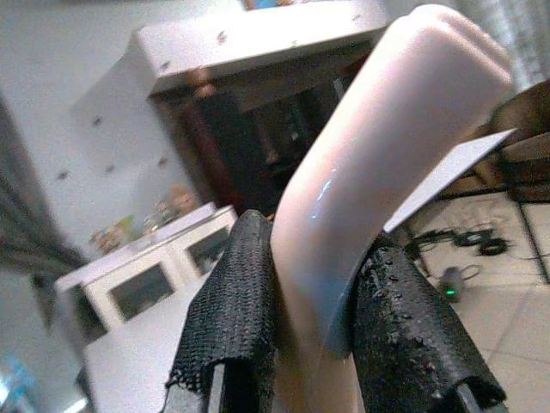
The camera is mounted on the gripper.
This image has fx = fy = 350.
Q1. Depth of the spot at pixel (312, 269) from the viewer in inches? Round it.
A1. 3 inches.

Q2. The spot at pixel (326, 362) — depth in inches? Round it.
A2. 3 inches.

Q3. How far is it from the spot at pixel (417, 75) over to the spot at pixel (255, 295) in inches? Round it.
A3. 2 inches.

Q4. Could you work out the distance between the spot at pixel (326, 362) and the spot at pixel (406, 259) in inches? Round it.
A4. 1 inch.

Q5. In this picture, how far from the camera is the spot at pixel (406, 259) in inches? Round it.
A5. 3 inches.

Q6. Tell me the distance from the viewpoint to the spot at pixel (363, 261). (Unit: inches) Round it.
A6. 3 inches.

